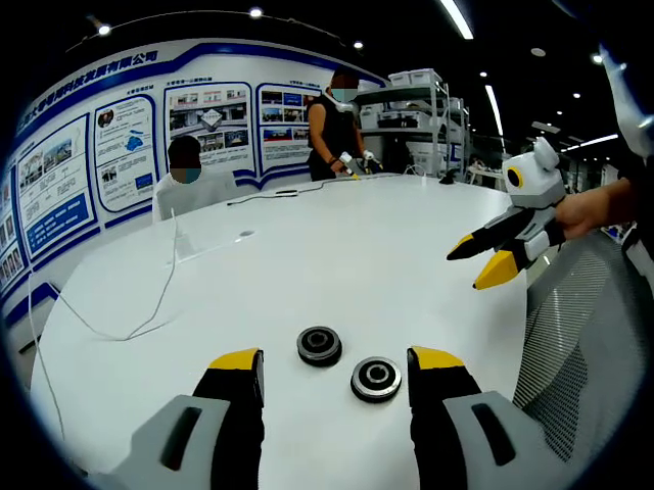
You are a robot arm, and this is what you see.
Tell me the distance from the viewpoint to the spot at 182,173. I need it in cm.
~88.2cm
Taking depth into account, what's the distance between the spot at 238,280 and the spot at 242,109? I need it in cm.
~221.0cm
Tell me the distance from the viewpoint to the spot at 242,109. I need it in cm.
~175.3cm
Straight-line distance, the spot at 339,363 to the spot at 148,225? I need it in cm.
~218.3cm
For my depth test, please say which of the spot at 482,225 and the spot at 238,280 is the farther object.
the spot at 482,225
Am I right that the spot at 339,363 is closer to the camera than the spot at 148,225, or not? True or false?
true
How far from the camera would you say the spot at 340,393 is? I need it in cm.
~16.0cm
